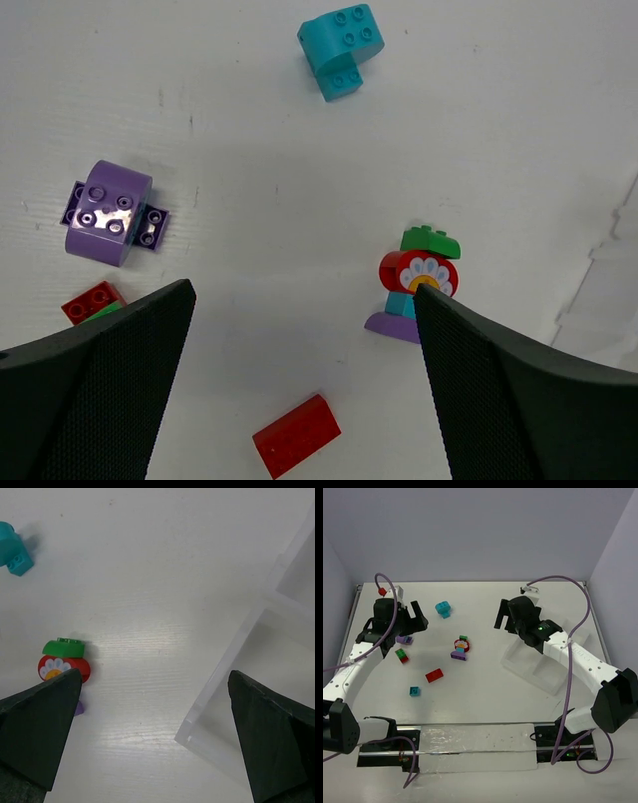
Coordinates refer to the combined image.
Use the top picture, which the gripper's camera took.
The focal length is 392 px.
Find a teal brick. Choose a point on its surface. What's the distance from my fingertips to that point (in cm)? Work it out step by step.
Where the fingertips would meet: at (302, 288), depth ≈ 14.9 cm
Teal brick: at (341, 51), depth ≈ 28.9 cm
Forward = object depth − fingertip depth = 28.9 − 14.9 = 14.0 cm
Right of the fingertips ≈ 2.4 cm
Down from the fingertips ≈ -16.0 cm
Straight-line distance = √(forward² + right² + down²) = √(14.0² + 2.4² + (-16.0)²) = 21.4 cm
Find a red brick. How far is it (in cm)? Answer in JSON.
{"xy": [296, 435], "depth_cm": 30.3}
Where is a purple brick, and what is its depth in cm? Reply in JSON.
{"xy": [108, 212], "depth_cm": 23.5}
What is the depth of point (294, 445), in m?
0.301
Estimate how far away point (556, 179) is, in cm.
42.9
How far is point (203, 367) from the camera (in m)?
0.302
